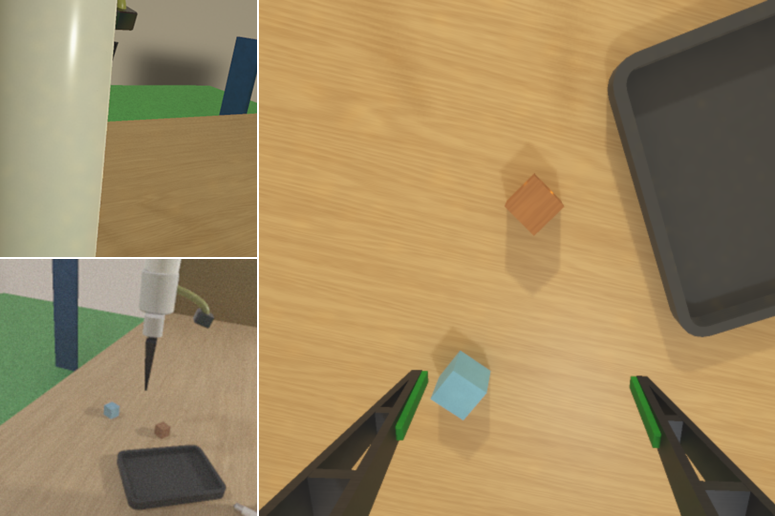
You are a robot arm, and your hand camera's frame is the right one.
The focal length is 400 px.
### camera to the tray near (750,160) distance pls
a) 404 mm
b) 257 mm
b

### what is distance of the cube near (534,205) to the camera
a) 246 mm
b) 435 mm
a

### Please determine how far apart the cube near (534,205) and the tray near (750,160) are.
a) 85 mm
b) 142 mm
b

### Kindly provide the distance between the spot at pixel (450,207) and the spot at pixel (489,241).
a) 61 mm
b) 192 mm
c) 34 mm
d) 108 mm
c

### What depth does the camera see the spot at pixel (479,476) at?
a) 111 mm
b) 335 mm
c) 193 mm
b

### How far away from the viewer does the spot at pixel (450,207) sit?
a) 165 mm
b) 59 mm
c) 275 mm
d) 99 mm
c

